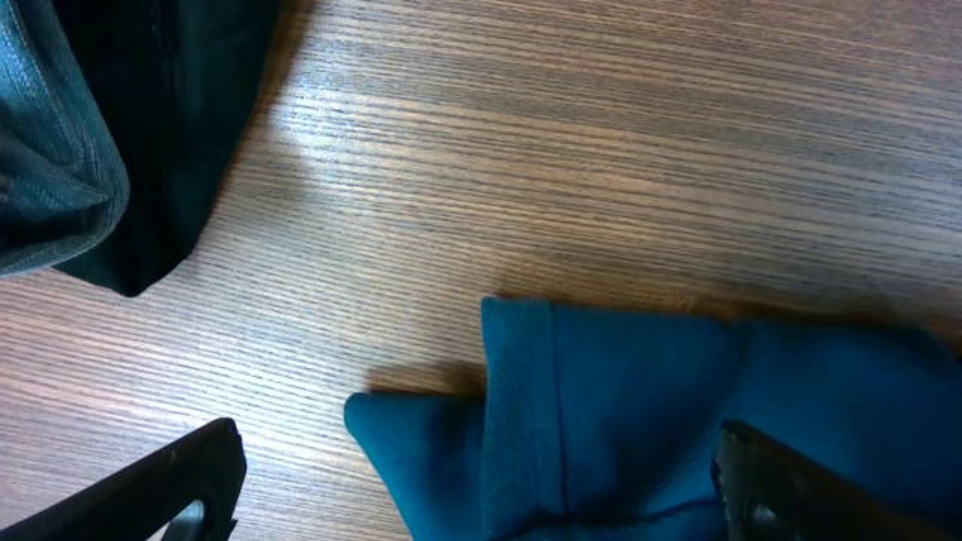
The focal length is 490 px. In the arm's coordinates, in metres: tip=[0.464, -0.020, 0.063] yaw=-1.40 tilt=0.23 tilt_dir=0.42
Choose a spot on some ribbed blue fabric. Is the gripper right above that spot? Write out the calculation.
Ribbed blue fabric: pixel (568, 459)
Spot straight below the gripper: (488, 342)
Offset right in the image: about 0.024 m
Offset up in the image: about -0.028 m
Image right, in the arm's axes = (cos(yaw), sin(yaw)) = (cos(-1.40), sin(-1.40)) = (0.170, -0.985)
Image up, in the arm's axes = (-sin(yaw), cos(yaw)) = (0.985, 0.170)
Move = offset right * image right + offset up * image up = 0.024 * (0.170, -0.985) + (-0.028) * (0.985, 0.170) = (-0.024, -0.028) m
New position = tip + move = (0.464, -0.020) + (-0.024, -0.028) = (0.440, -0.048) m
Distance to move = sqrt((-0.024)^2 + (-0.028)^2) = 0.037 m
Lined up (within 0.02 m)? 0.037 >= 0.02, so no
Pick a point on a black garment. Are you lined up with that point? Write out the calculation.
Black garment: pixel (172, 53)
Spot straight below the gripper: (488, 342)
Offset right in the image: about -0.083 m
Offset up in the image: about 0.079 m
Image right, in the arm's axes = (cos(yaw), sin(yaw)) = (cos(-1.40), sin(-1.40)) = (0.170, -0.985)
Image up, in the arm's axes = (-sin(yaw), cos(yaw)) = (0.985, 0.170)
Move = offset right * image right + offset up * image up = -0.083 * (0.170, -0.985) + 0.079 * (0.985, 0.170) = (0.064, 0.095) m
New position = tip + move = (0.464, -0.020) + (0.064, 0.095) = (0.528, 0.075) m
Distance to move = sqrt(0.064^2 + 0.095^2) = 0.115 m
Lined up (within 0.02 m)? 0.115 >= 0.02, so no
